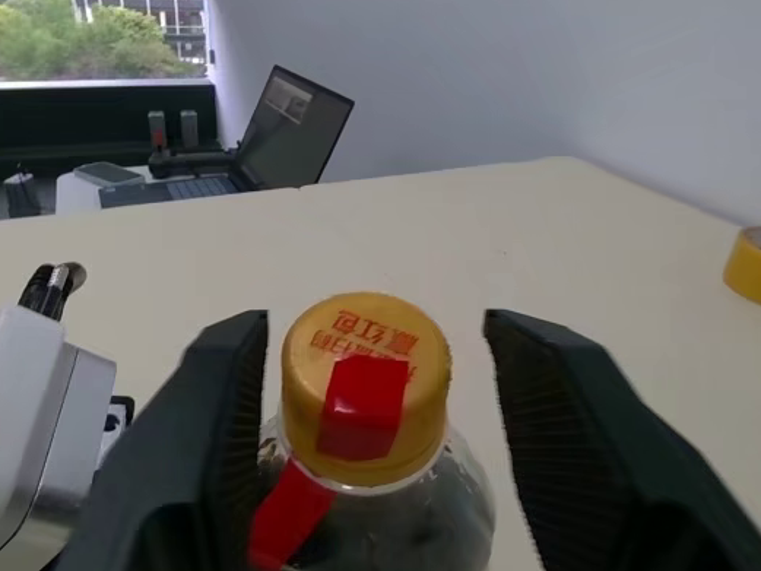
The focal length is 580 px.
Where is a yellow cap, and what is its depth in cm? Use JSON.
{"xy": [379, 324], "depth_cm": 8.7}
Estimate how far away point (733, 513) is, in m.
0.062
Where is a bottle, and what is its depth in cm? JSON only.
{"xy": [373, 529], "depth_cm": 8.8}
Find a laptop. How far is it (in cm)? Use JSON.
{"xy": [298, 120], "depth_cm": 92.8}
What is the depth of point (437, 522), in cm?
9.5
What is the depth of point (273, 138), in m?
0.956
